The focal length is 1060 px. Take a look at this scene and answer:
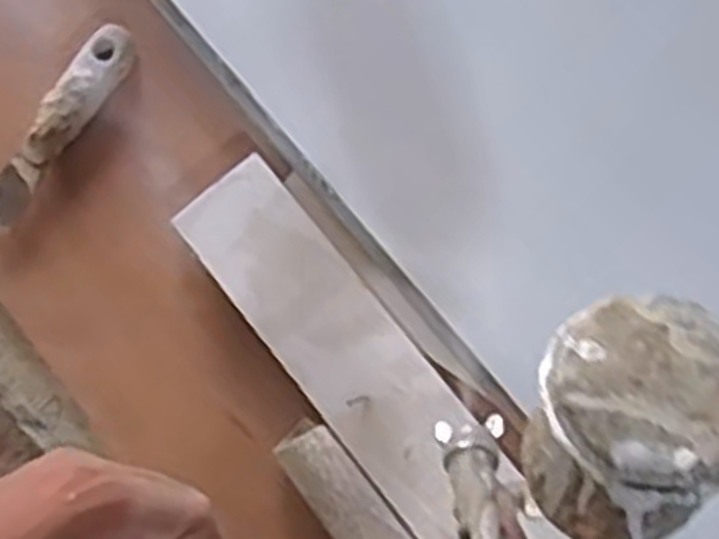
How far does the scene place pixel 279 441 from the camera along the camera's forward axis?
648mm

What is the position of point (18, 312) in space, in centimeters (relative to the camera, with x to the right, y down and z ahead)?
(-21.4, 2.6, 67.3)

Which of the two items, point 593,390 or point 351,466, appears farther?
point 351,466

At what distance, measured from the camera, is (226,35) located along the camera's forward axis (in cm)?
71.3

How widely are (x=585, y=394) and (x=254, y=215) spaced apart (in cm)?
31.3

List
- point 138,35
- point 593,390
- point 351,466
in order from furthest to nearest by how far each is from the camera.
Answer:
point 138,35 → point 351,466 → point 593,390

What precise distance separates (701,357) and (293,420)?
11.97 inches

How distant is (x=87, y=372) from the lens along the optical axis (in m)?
0.672

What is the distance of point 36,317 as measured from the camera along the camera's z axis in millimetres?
676

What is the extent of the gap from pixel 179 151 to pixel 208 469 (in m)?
0.201

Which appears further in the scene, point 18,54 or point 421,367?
point 18,54

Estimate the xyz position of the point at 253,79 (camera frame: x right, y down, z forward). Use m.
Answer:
(-0.072, -0.128, 0.707)

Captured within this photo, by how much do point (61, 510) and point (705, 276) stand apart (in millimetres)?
552

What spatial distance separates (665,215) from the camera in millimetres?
767

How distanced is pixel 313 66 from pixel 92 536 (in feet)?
1.349

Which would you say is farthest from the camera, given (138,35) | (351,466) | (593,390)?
(138,35)

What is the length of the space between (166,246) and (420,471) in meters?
0.208

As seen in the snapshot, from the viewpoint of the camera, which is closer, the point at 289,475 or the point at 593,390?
the point at 593,390

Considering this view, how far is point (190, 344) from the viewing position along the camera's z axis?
2.182 ft

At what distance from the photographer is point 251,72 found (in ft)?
2.325

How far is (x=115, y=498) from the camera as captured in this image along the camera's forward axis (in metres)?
0.390

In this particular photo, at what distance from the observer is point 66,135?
673 millimetres

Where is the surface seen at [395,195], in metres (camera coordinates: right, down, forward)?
(0.023, -0.048, 0.683)
